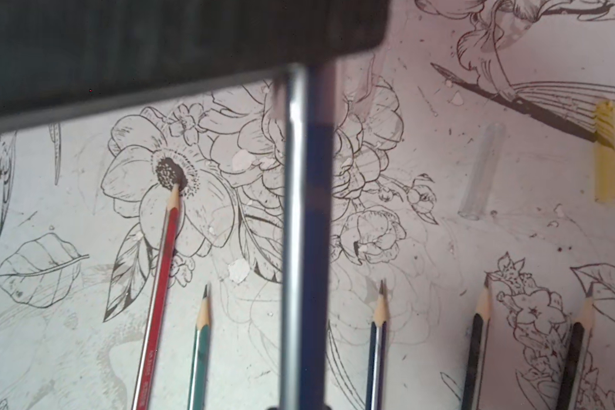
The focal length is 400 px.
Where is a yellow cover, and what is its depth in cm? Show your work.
Pixel: (607, 153)
Opposite edges: (606, 99), (608, 203)
Apparent size = sqrt((608 - 606)**2 + (203 - 99)**2) = 104 px
True size ~ 5.0 cm
Distance = focal length * true size / apparent size = 400 * 5.0 / 104 = 19.2 cm
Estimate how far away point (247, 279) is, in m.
0.208
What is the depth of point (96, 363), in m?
0.211
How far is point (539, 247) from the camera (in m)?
0.189
